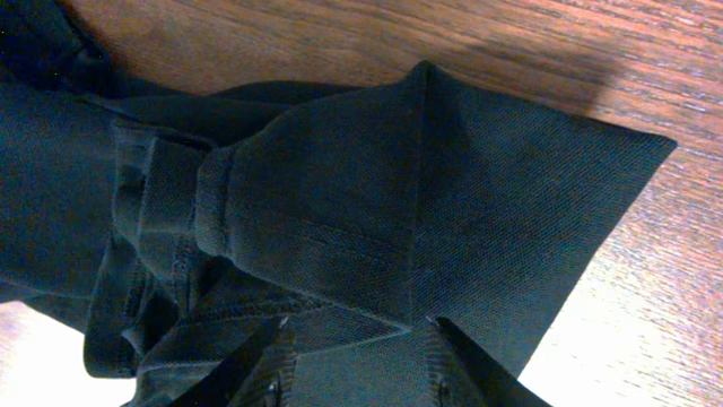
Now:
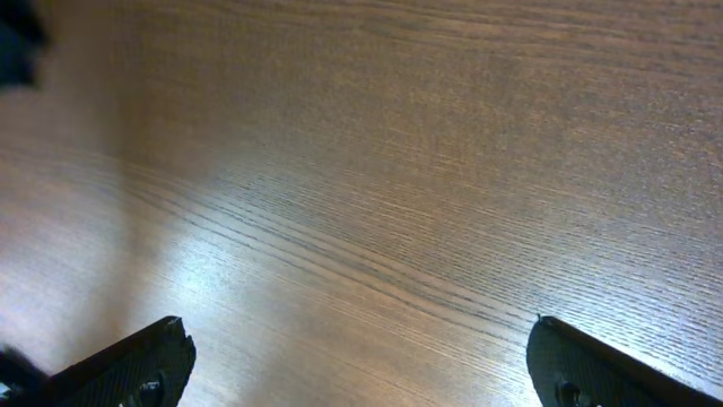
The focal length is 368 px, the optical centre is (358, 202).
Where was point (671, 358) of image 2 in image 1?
out of view
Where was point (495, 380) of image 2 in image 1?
out of view
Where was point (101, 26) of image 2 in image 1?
out of view
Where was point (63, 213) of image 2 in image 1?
out of view
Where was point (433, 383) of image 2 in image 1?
out of view
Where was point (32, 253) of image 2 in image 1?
out of view
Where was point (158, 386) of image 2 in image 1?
on the gripper
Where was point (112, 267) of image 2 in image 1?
out of view
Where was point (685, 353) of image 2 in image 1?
out of view
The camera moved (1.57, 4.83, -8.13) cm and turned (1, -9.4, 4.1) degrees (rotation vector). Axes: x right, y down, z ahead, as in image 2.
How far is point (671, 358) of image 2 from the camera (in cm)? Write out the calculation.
Same point in image 1: out of view, so can't triangulate
Depth by eye: about 20.3 cm
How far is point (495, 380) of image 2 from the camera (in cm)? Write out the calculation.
Same point in image 1: out of view, so can't triangulate
Depth by eye: about 24.6 cm
